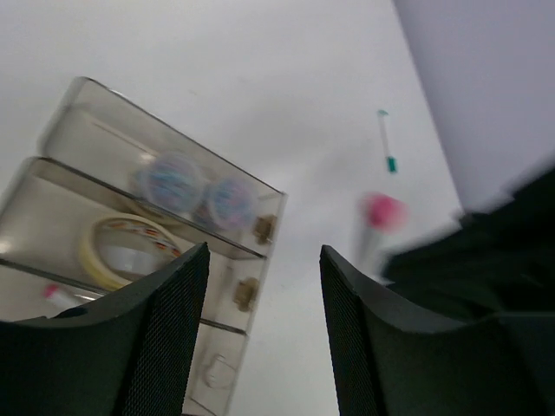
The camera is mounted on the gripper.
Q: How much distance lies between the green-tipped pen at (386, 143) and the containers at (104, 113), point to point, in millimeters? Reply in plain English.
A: The vector from the green-tipped pen at (386, 143) to the containers at (104, 113) has a length of 508 mm.
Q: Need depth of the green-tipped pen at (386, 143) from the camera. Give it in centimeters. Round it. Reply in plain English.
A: The z-distance from the camera to the green-tipped pen at (386, 143) is 66 cm.
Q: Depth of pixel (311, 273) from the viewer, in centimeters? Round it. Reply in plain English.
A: The estimated depth of pixel (311, 273) from the camera is 49 cm.
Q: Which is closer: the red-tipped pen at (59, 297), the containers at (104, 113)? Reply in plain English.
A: Between the red-tipped pen at (59, 297) and the containers at (104, 113), the lens is nearest to the red-tipped pen.
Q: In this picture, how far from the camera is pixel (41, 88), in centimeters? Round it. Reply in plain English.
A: Relative to the camera, pixel (41, 88) sits at a depth of 30 cm.
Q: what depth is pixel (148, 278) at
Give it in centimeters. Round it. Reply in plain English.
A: The depth of pixel (148, 278) is 10 cm.
